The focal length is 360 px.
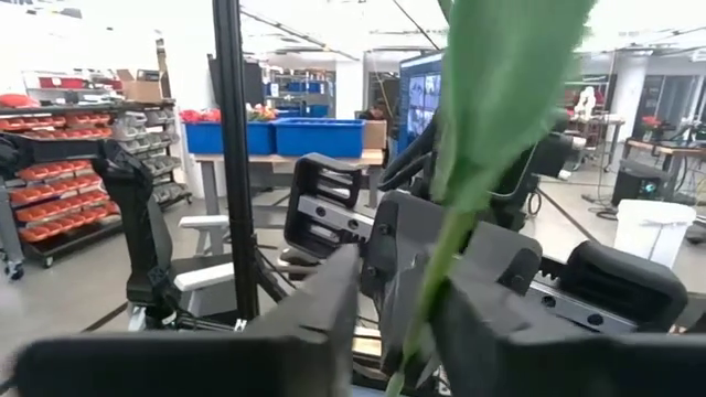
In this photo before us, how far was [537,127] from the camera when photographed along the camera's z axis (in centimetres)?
7.7

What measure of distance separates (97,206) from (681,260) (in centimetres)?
522.4

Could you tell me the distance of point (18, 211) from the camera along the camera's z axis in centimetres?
283.2

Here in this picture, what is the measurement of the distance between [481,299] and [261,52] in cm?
495.4

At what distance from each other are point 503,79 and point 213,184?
2.578 m

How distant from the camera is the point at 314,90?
4697mm

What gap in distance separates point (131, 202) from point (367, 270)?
0.668 meters

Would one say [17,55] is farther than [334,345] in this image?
Yes

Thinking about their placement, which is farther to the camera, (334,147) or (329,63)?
(329,63)

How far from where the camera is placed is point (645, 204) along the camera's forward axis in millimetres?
2897

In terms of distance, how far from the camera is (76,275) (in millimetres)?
2709

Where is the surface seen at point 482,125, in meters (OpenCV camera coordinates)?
(0.027, -0.016, 0.077)

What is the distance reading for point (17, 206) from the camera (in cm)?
283.3

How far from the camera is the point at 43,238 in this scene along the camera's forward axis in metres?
2.936

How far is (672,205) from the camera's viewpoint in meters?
2.838

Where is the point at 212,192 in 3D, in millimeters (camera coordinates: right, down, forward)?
(-1011, -51, 2443)

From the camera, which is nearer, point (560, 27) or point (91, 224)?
point (560, 27)

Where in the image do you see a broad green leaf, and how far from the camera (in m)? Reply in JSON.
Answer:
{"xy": [496, 100], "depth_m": 0.075}
